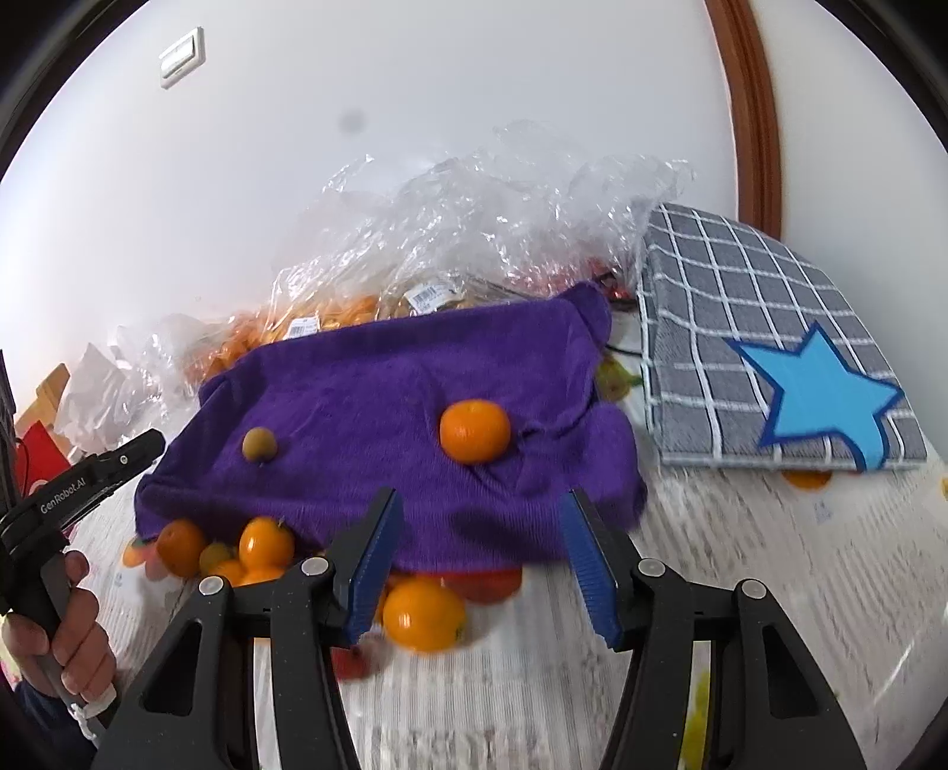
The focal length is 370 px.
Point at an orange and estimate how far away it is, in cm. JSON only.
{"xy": [475, 429], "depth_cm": 19.8}
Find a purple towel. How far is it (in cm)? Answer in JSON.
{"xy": [354, 402], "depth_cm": 28.5}
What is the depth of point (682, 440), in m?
0.174
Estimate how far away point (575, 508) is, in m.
0.104
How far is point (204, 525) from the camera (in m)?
0.183
